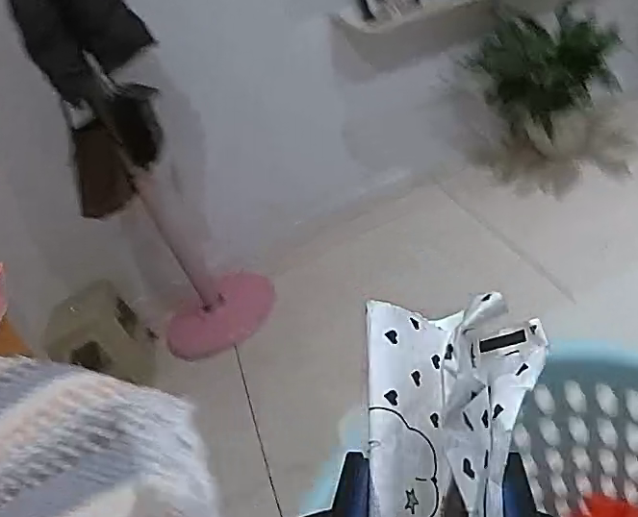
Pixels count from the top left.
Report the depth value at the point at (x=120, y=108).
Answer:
4.7ft
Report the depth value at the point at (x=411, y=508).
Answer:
0.4ft
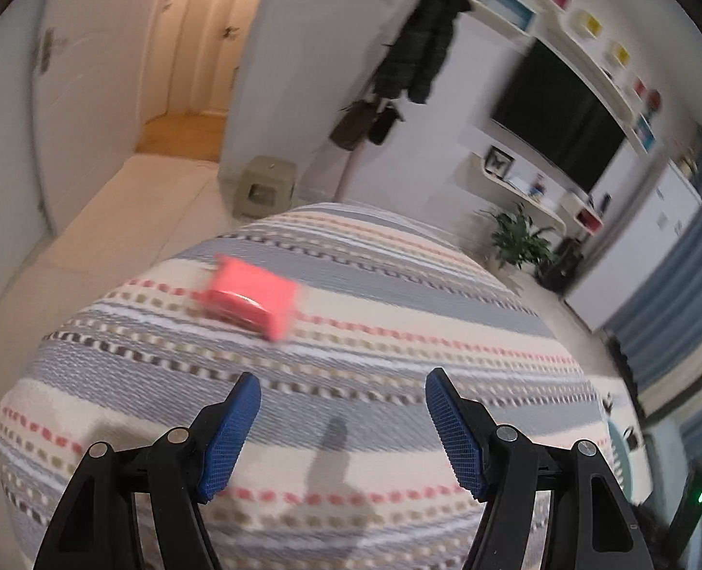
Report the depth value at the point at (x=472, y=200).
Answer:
5.9ft
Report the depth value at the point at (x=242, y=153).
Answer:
5.0ft
